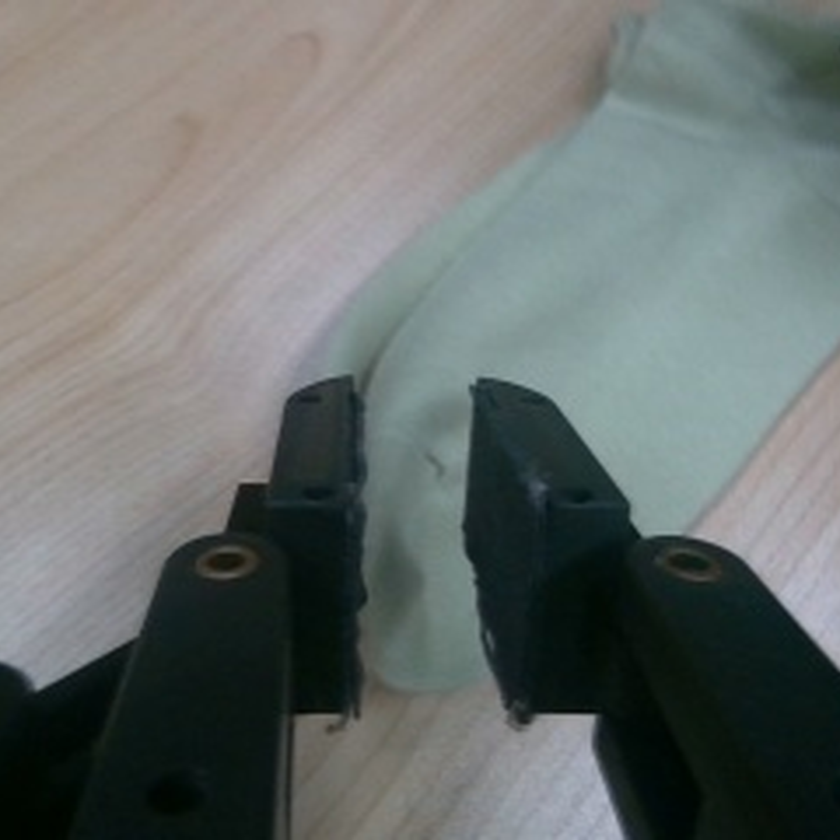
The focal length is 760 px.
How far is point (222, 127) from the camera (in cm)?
19.0
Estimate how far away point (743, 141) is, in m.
0.190
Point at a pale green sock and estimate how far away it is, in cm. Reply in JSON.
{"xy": [656, 274], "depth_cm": 17.3}
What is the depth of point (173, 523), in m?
0.149
